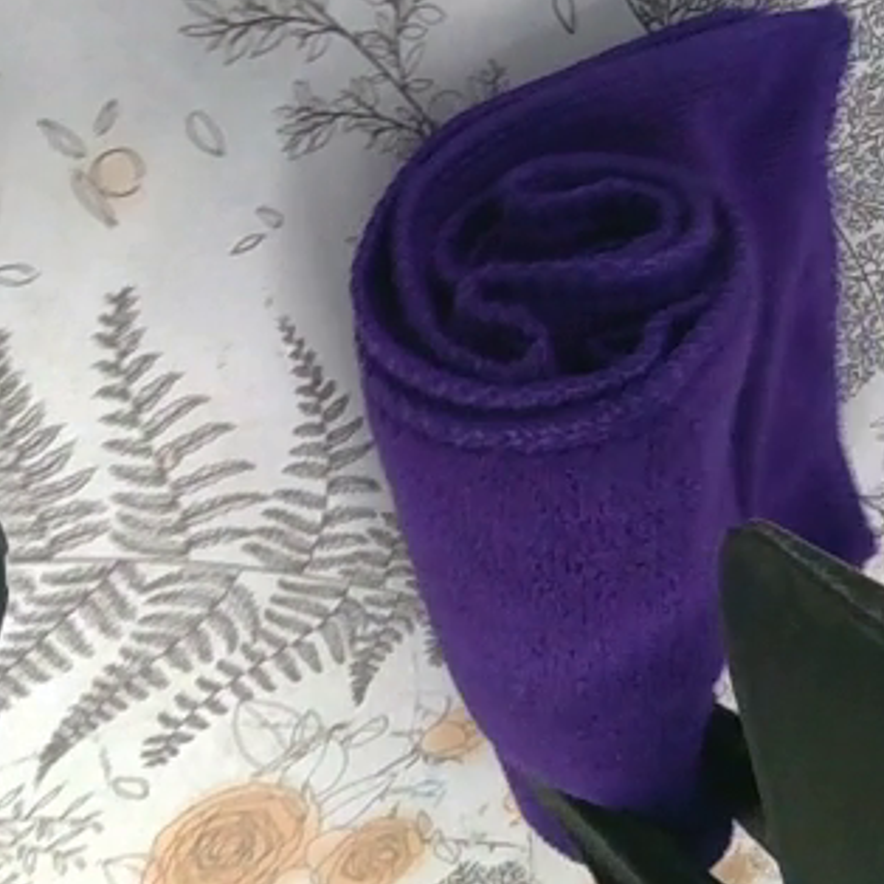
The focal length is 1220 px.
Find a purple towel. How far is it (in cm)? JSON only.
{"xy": [595, 277], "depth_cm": 17.8}
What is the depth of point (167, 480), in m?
0.21
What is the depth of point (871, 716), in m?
0.10
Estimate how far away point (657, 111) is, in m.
0.20
